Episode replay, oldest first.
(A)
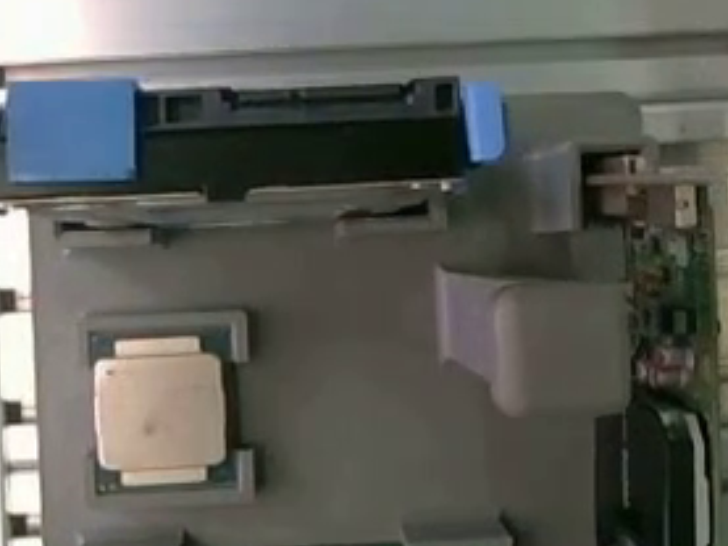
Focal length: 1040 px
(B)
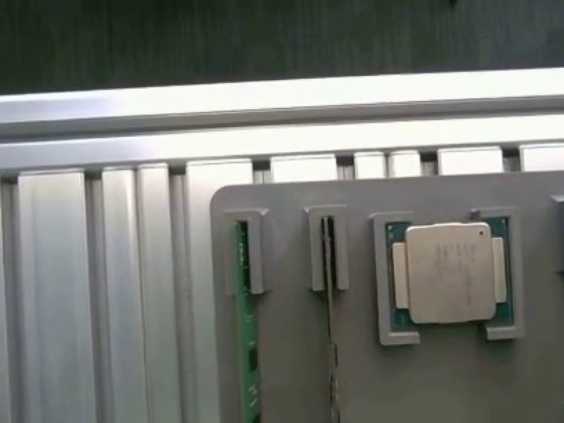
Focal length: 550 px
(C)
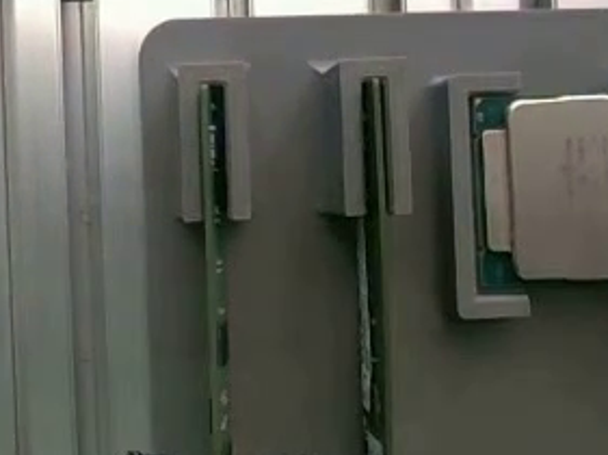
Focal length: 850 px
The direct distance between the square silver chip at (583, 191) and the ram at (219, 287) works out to 8.8 cm.
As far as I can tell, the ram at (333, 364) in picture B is 23.5 cm from the camera.
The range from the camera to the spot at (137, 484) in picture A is 34.9 cm.
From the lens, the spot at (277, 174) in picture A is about 21.4 cm away.
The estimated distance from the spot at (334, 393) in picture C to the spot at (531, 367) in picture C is 5.0 cm.
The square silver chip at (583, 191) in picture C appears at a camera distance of 21.1 cm.
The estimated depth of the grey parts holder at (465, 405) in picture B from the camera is 23.7 cm.
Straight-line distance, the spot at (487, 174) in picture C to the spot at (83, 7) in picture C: 11.0 cm.
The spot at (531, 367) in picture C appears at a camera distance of 22.4 cm.
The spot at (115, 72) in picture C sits 21.1 cm from the camera.
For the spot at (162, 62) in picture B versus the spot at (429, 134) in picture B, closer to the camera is the spot at (429, 134) in picture B.
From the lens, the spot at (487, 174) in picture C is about 20.8 cm away.
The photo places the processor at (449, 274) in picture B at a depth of 23.1 cm.
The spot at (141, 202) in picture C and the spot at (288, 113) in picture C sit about 4.3 cm from each other.
